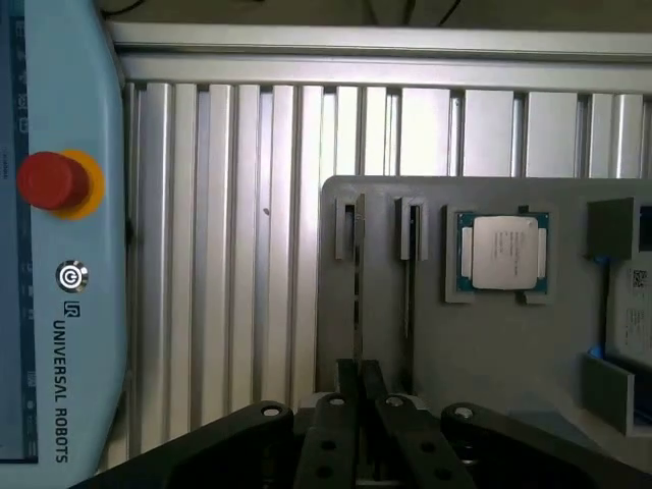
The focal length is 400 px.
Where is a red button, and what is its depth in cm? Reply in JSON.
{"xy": [53, 182], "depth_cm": 19.4}
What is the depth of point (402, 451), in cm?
8.2
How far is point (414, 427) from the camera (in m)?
0.093
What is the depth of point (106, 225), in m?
0.215
